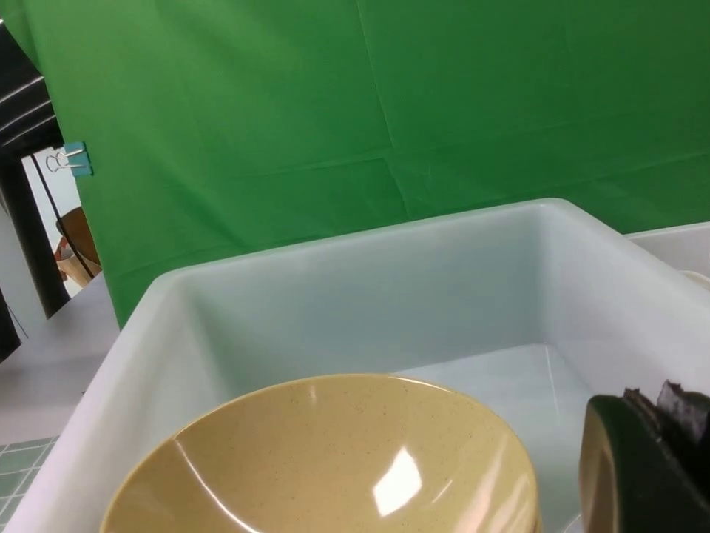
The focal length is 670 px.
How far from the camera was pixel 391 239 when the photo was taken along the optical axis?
659 mm

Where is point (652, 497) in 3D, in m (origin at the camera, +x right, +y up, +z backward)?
(0.040, -0.031, -0.088)

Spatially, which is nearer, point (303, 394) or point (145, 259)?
point (303, 394)

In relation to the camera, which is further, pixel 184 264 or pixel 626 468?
pixel 184 264

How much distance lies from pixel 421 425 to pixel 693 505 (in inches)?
13.54

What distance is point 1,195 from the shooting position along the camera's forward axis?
54.44 inches

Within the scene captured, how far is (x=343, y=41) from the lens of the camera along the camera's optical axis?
2.061 ft

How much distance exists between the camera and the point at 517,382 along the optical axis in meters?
0.624

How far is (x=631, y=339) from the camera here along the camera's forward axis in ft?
1.593

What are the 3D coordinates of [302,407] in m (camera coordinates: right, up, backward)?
(-0.035, -0.094, -0.445)

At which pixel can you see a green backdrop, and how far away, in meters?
(433, 95), 0.645 meters

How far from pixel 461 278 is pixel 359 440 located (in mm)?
276

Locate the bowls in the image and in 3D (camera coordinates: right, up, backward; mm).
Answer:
[329, 458], at (-16, -124, -433)

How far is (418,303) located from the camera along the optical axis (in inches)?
26.69

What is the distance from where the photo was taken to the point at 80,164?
0.678 meters

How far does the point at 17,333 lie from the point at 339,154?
91.0 centimetres

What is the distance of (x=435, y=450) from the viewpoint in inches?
16.34

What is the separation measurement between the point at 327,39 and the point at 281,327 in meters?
0.285

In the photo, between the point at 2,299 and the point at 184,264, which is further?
the point at 2,299
